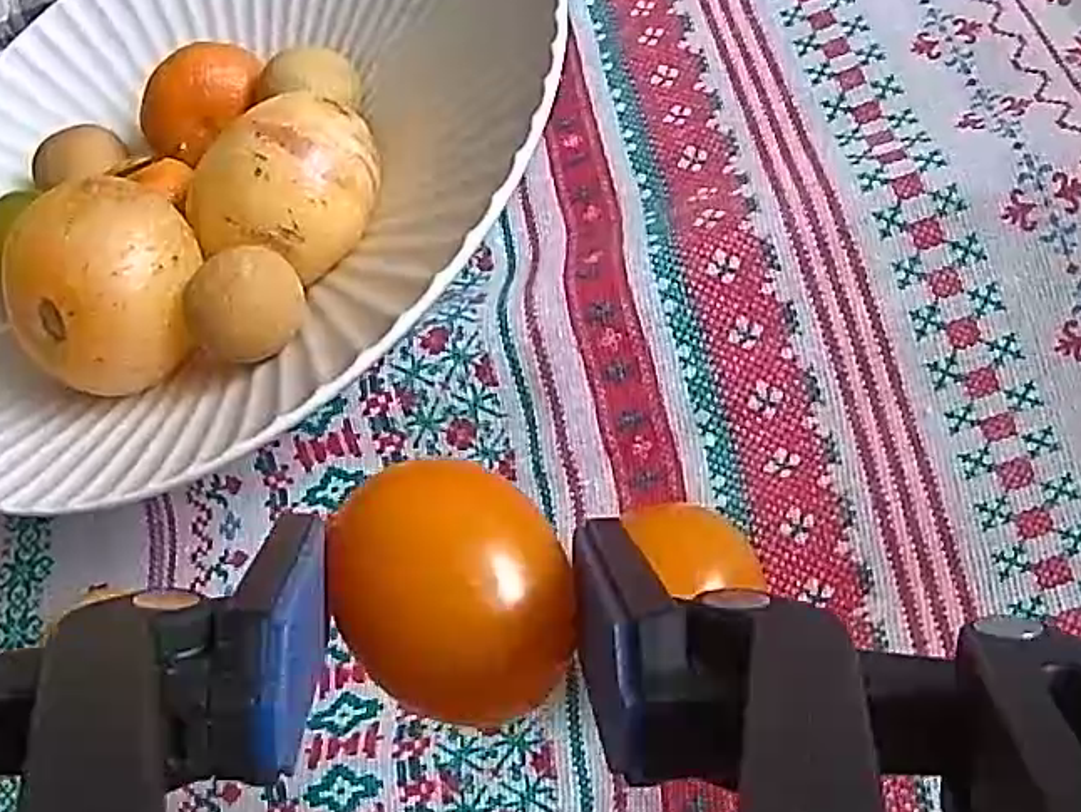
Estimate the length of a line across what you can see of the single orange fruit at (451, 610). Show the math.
Physical size ≈ 3.0 cm
Edges: (451, 459), (451, 724)
Size in the image = 724 − 459 = 265 px
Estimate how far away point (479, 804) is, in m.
0.212
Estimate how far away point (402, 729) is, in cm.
22.9
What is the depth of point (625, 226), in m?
0.279
